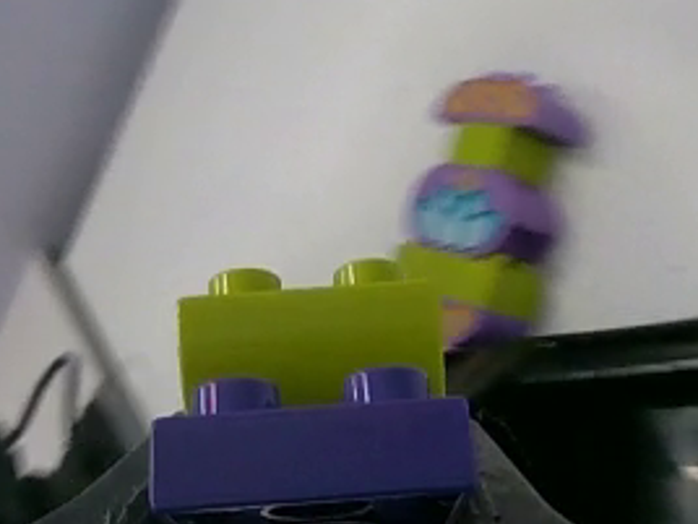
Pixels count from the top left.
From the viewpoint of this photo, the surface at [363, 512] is 10.8 centimetres away.
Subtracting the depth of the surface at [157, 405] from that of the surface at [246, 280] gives -54.0 centimetres.
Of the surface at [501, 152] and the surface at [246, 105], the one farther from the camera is the surface at [246, 105].
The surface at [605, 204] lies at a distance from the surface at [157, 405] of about 36.1 centimetres.
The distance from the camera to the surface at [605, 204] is 41.6 centimetres.
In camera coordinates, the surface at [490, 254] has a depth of 42.1 centimetres.
